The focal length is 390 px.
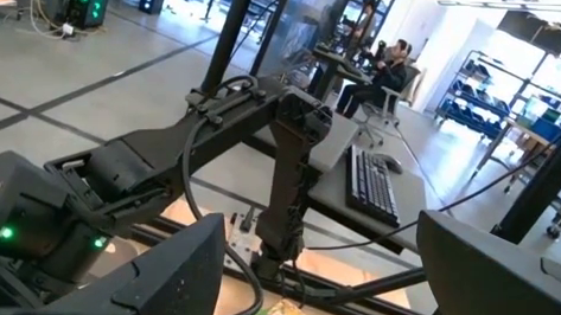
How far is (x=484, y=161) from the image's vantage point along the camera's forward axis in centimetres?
493.2

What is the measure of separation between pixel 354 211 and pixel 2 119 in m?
2.395

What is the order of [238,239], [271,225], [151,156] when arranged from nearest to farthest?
[151,156]
[271,225]
[238,239]

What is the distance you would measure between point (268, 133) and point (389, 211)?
1.280 feet

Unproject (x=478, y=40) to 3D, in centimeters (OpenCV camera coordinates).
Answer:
(264.0, -155.6, 506.5)

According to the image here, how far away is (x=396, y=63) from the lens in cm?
463.3

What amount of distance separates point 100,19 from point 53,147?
2957mm

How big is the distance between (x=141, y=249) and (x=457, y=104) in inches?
211.28

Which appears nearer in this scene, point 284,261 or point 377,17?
point 284,261

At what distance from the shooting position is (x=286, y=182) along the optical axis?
0.609m

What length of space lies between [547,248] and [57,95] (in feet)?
15.144

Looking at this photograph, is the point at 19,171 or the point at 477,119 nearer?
the point at 19,171

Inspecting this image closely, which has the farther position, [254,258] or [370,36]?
[370,36]

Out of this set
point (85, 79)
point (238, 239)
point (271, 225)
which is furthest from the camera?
point (85, 79)

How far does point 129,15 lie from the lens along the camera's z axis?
553.1 cm

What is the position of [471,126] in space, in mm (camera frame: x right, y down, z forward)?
(2614, -430, 5215)

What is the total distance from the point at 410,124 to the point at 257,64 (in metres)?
4.646

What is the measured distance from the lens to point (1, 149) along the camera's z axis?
2153mm

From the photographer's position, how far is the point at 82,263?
31.8 cm

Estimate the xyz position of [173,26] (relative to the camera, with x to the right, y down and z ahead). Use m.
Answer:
(-1.570, -1.932, 5.658)

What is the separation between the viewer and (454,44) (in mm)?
5091

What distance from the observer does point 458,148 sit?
5.217m

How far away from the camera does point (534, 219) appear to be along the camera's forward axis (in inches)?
25.07
